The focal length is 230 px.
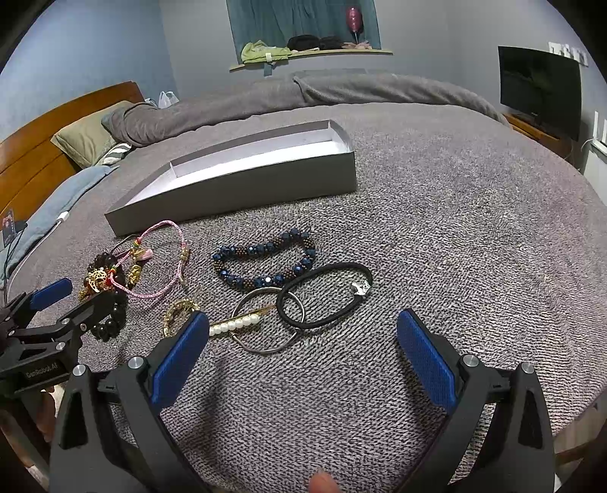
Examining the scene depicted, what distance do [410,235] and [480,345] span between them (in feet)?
0.308

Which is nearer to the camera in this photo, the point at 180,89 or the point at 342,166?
the point at 342,166

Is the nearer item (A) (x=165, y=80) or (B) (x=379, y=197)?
(B) (x=379, y=197)

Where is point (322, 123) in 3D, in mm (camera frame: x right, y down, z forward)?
(33, -191, 321)

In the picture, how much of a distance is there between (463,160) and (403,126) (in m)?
0.194

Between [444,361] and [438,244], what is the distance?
0.354 feet

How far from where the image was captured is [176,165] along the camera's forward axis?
1.175 ft

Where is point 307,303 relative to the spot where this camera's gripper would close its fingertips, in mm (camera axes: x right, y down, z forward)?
(3, -3, 13)

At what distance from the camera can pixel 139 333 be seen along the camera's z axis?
0.144 meters

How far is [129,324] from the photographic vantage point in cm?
15.1

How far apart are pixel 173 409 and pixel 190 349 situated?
0.063m

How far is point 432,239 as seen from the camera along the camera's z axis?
0.154 metres

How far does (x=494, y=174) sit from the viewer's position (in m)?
0.194

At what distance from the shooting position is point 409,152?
26.4 cm

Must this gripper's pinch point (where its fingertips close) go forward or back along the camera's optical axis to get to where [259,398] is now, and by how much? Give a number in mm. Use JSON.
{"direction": "back", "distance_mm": 24}

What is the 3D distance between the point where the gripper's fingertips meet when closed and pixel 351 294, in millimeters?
34

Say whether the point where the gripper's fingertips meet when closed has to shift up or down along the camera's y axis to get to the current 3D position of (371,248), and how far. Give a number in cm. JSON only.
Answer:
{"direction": "up", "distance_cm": 3.6}

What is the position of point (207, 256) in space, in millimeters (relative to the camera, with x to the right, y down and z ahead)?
(-71, 6, 170)

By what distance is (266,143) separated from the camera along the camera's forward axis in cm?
34.1

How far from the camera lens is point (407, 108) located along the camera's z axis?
1.771 feet

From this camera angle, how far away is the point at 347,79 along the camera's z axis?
66.2 centimetres

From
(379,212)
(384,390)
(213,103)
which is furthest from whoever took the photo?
(213,103)

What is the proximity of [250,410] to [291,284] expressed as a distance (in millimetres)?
82

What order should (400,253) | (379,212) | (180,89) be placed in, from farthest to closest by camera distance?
(180,89), (379,212), (400,253)

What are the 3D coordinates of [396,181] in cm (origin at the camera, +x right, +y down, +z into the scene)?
(8.9, -6.2, 19.8)

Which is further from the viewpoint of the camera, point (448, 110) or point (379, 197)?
point (448, 110)

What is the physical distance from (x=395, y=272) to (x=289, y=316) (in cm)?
7.4
